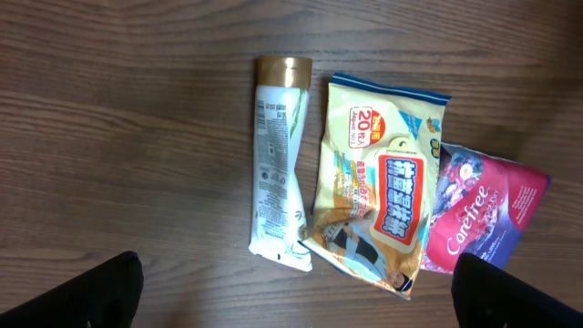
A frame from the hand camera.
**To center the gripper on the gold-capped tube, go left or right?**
Left.

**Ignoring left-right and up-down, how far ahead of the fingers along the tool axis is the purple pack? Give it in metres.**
0.169 metres.

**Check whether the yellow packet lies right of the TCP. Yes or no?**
Yes.

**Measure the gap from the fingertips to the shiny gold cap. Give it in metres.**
0.188 metres.

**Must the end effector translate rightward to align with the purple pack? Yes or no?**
Yes.

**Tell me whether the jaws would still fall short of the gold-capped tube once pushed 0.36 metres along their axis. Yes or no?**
No.

